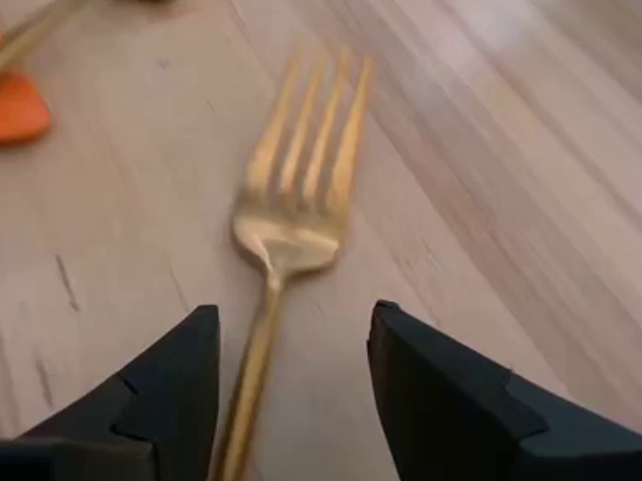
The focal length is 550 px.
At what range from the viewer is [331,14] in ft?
0.581

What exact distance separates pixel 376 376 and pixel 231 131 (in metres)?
0.077

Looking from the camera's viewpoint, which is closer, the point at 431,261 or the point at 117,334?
the point at 117,334

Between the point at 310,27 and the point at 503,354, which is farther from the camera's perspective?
the point at 310,27

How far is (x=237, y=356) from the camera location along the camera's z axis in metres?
0.117

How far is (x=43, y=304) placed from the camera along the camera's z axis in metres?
0.112

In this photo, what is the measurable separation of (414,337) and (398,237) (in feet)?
0.168

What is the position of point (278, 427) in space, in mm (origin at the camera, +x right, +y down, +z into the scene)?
(-9, 38, 112)

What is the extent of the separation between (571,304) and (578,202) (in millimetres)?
32

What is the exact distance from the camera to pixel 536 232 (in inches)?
5.91

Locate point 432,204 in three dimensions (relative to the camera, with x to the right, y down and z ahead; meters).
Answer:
(0.028, -0.010, 0.148)

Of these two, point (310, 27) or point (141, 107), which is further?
point (310, 27)

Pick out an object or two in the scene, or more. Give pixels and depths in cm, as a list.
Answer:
- gold fork [287, 244]: 13.2 cm

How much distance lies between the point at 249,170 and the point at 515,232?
0.070 meters

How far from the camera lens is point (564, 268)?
147mm

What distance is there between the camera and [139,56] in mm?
152

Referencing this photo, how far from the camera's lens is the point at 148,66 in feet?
0.495

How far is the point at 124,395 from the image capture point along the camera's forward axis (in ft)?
0.213
